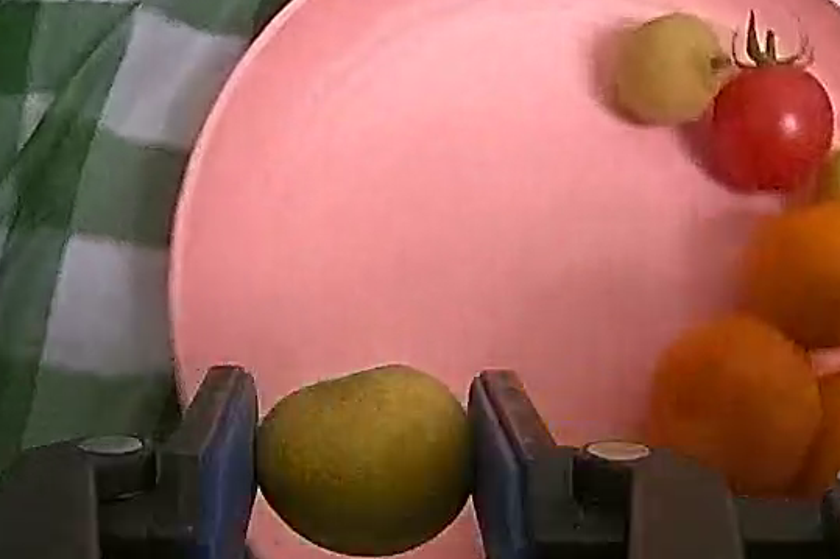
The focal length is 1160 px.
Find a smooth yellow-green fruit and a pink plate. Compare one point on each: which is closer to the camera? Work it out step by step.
Smooth yellow-green fruit: pixel (368, 463), depth ≈ 12.6 cm
Pink plate: pixel (412, 175), depth ≈ 27.1 cm
Comparison: 12.6 < 27.1
Answer: smooth yellow-green fruit
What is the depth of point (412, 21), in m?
0.28
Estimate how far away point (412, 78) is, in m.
0.28
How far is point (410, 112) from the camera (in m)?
0.28
